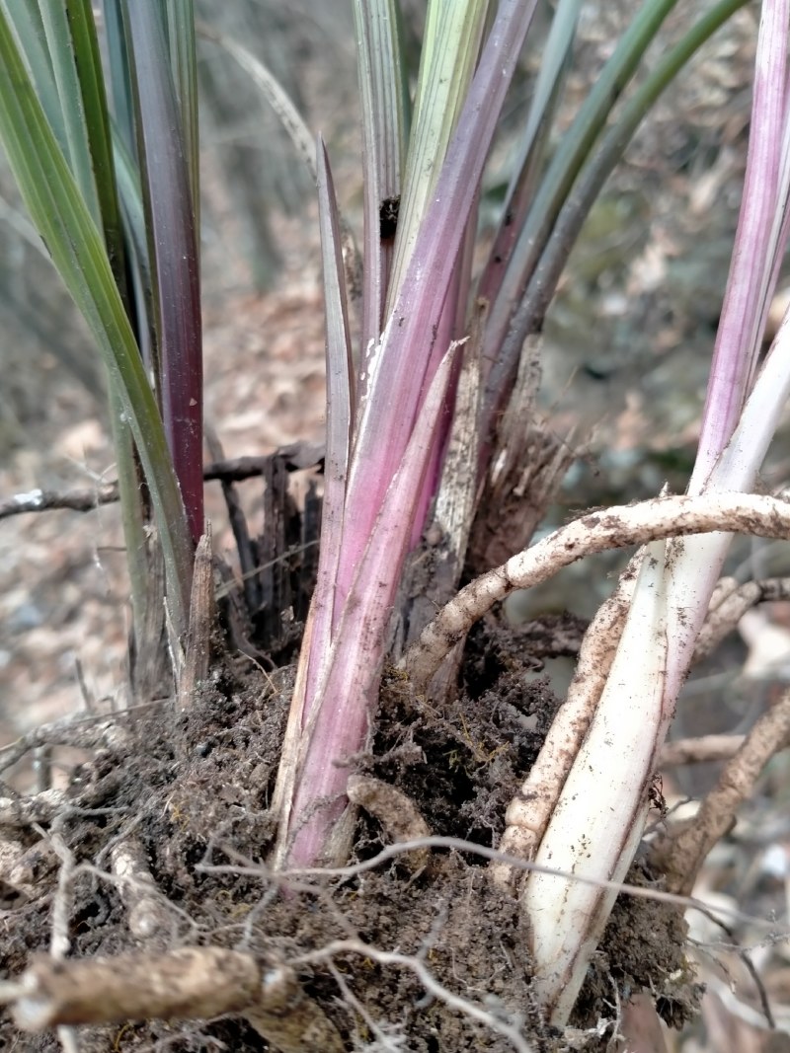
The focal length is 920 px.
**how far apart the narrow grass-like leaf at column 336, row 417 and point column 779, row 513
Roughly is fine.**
52 millimeters

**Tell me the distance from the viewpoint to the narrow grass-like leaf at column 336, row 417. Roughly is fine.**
114 millimeters

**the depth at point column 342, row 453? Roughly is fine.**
113 millimeters

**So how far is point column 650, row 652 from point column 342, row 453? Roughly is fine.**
43 millimeters

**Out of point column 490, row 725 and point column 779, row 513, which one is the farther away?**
point column 490, row 725

